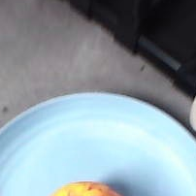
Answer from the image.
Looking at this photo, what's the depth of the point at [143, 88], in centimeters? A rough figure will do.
36 cm
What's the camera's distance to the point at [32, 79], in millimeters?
376 mm
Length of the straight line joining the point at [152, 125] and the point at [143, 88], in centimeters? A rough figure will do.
4 cm
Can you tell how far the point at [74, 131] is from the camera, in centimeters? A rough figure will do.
35 cm
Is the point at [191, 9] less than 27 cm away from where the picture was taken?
nope
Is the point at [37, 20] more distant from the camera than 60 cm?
nope
